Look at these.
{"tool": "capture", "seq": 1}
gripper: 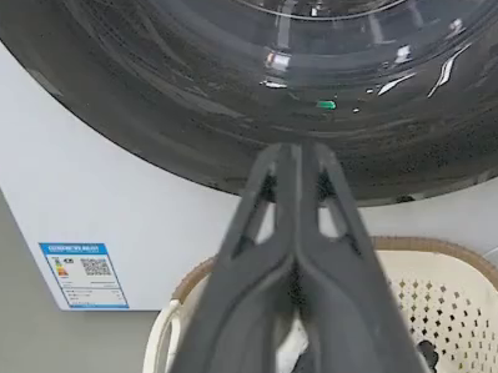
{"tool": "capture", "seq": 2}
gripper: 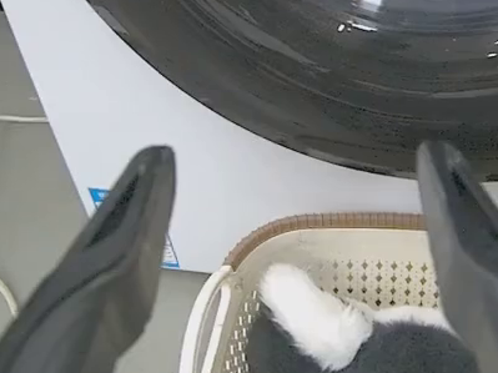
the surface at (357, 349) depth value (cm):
45.5
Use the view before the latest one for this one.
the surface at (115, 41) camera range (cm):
43.9
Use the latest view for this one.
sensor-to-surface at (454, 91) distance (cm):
35.7
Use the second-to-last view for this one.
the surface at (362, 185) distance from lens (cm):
46.9
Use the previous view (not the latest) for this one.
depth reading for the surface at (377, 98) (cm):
44.4
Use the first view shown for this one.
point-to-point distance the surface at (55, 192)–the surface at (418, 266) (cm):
34.5
